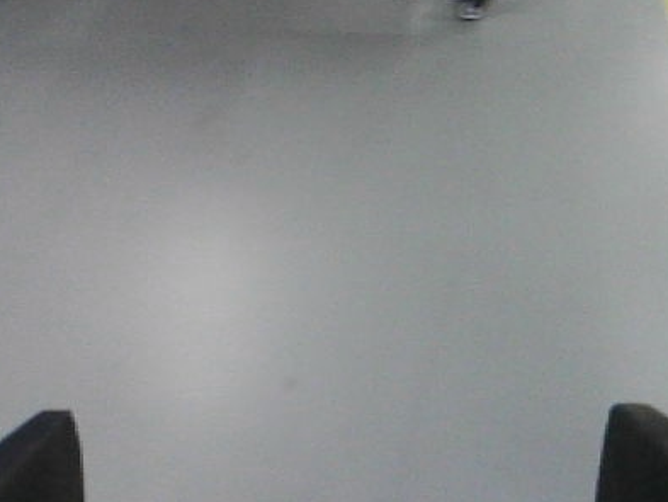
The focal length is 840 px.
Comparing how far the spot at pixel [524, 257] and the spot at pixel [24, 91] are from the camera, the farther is the spot at pixel [24, 91].
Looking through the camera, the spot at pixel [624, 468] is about 0.4 ft away.
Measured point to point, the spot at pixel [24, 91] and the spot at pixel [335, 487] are 4.3 ft apart.
